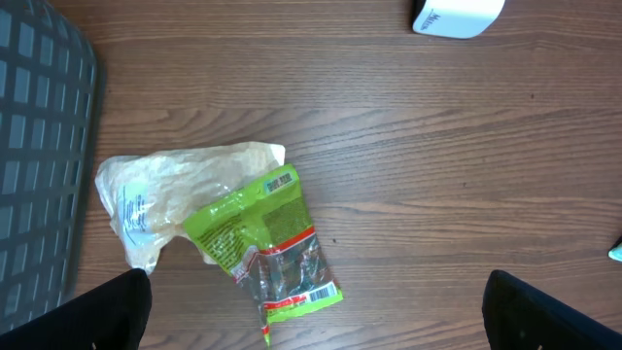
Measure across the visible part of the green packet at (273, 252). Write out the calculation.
Actual size ≈ 17.9 cm
Edge pixels: (235, 191), (310, 311)
Size in pixels = sqrt((310 - 235)^2 + (311 - 191)^2) = 142 px
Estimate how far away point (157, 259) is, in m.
0.389
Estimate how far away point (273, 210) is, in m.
0.376
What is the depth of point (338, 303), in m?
0.417
